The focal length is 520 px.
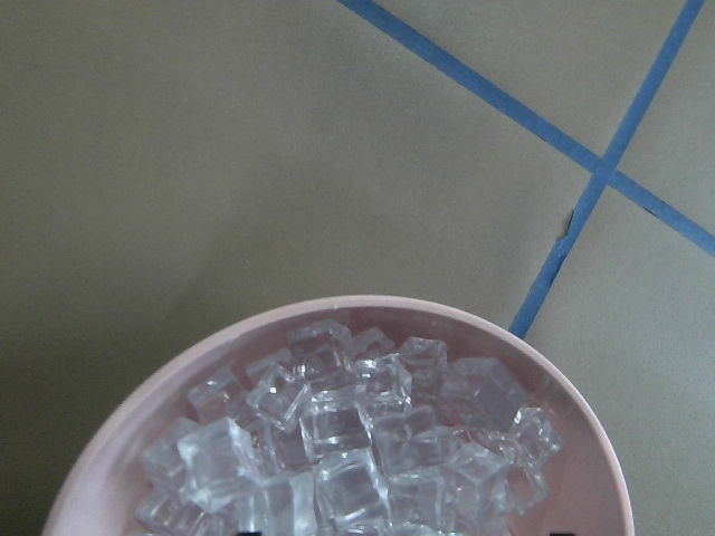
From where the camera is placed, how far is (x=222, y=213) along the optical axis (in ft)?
0.831

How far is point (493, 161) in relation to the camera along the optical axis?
0.278 m

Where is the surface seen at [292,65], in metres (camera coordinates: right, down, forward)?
(-0.033, -0.100, 0.257)

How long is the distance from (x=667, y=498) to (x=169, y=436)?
287 millimetres

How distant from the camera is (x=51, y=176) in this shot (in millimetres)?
239

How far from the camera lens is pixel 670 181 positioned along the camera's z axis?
0.298m

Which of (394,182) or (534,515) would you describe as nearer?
(534,515)

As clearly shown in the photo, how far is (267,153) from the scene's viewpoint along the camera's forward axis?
0.840ft

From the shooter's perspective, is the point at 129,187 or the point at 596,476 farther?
the point at 129,187

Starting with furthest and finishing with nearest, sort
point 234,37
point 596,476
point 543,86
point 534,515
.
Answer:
point 543,86 → point 234,37 → point 534,515 → point 596,476

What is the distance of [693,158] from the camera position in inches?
11.83

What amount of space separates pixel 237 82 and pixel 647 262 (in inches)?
9.69

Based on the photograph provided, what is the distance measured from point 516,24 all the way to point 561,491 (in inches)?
9.18

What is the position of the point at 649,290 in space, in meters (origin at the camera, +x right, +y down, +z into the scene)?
(0.168, 0.014, 0.298)

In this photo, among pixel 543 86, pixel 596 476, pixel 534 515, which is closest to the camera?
pixel 596 476

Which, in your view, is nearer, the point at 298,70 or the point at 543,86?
the point at 298,70

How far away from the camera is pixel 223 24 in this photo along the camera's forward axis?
0.821 feet

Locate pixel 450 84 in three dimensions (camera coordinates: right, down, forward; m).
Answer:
(0.048, -0.096, 0.272)

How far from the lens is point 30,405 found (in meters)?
0.240

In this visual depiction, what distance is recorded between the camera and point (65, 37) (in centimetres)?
23.8

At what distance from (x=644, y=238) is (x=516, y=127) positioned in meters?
0.099

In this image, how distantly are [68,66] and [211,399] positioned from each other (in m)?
0.167

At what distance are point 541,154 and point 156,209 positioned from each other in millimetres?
202
